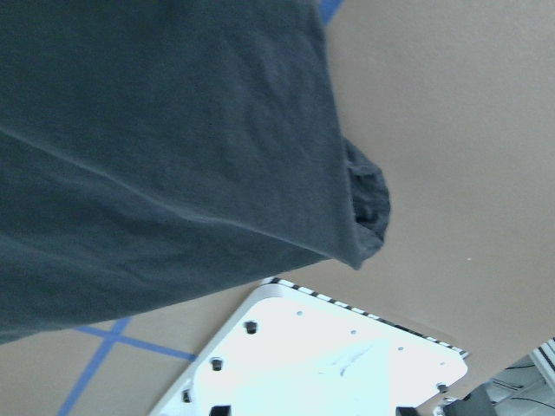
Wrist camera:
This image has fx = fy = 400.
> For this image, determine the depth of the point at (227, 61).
0.214 meters
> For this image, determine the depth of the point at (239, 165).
0.244 meters
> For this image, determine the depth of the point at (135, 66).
0.208 meters
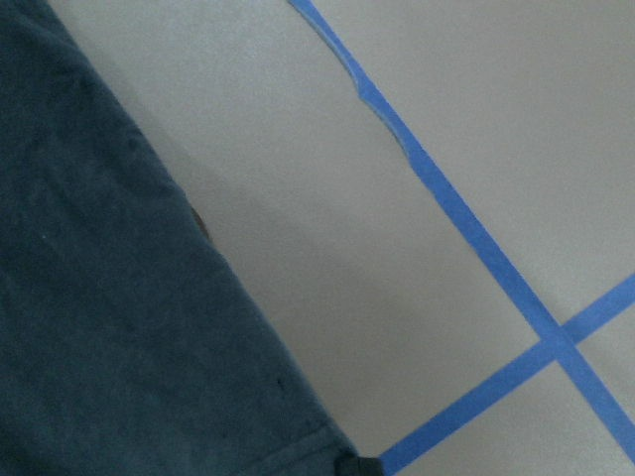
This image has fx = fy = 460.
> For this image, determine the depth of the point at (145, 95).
0.227 meters
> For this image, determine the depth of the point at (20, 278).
0.204 meters
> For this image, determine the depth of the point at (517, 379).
0.200 meters
